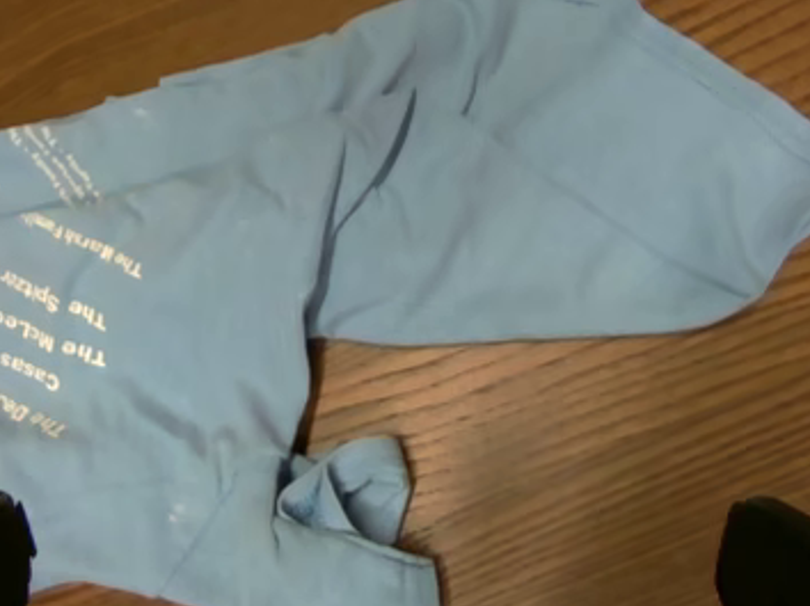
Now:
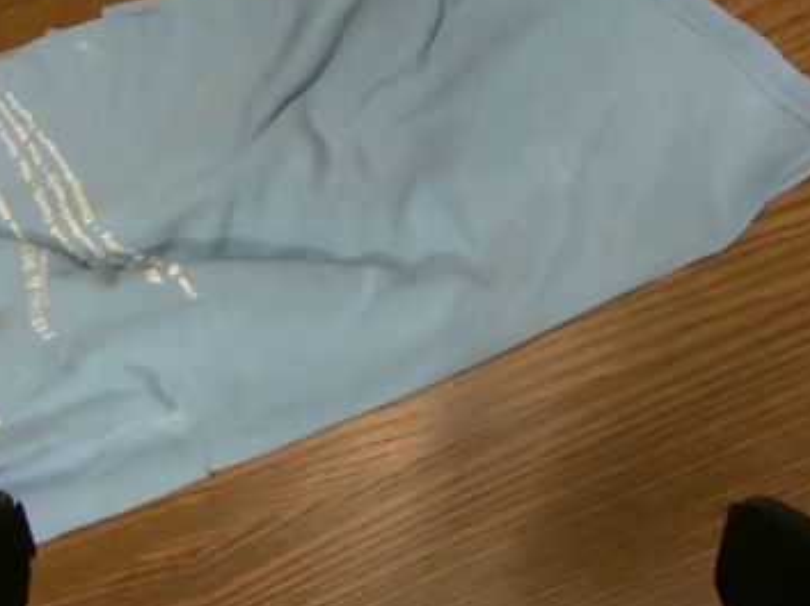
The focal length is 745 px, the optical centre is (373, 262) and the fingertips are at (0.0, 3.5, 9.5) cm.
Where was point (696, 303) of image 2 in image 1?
[719, 365]
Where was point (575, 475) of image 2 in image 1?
[603, 532]
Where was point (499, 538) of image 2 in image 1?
[528, 594]
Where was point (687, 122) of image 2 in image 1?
[709, 172]
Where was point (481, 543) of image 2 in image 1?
[510, 598]
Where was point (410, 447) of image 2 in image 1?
[441, 501]
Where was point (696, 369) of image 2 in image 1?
[720, 430]
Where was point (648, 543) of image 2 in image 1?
[675, 603]
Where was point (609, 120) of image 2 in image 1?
[637, 176]
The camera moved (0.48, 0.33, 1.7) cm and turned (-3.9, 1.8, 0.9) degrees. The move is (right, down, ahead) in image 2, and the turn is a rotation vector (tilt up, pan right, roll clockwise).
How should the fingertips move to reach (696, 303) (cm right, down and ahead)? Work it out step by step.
In image 1: (719, 365)
Lens distortion: small
With the camera's turn undone = (719, 365) rotated by (3.9, -1.8, -0.9) degrees = (690, 308)
Shift in x = 690 - 696 = -6 px, too small to triangulate
Depth by eye ≈ 28.9 cm
Right of the camera = (x - centre x) × depth / focal length = (696 - 373) × 28.9 / 745 = 12.5 cm
Down from the camera = (y - centre y) × depth / focal length = (303 - 262) × 28.9 / 745 = 1.6 cm
Offset = (right, down, depth) - fingertips = (12.5, 1.6, 28.9) - (0.0, 3.5, 9.5) = (12.5, -1.9, 19.4) cm
If I closed now, would that point be between the fingertips? no
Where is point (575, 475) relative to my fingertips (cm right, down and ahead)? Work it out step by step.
In image 1: (603, 532)
Lens distortion: small
With the camera's turn undone = (603, 532) rotated by (3.9, -1.8, -0.9) degrees = (577, 470)
Shift in y = 470 - 475 = -5 px, too small to triangulate
Depth by eye ≈ 28.9 cm
Right of the camera = (x - centre x) × depth / focal length = (575 - 373) × 28.9 / 745 = 7.8 cm
Down from the camera = (y - centre y) × depth / focal length = (475 - 262) × 28.9 / 745 = 8.3 cm
Offset = (right, down, depth) - fingertips = (7.8, 8.3, 28.9) - (0.0, 3.5, 9.5) = (7.8, 4.8, 19.4) cm
If I closed now, would that point be between the fingertips? no
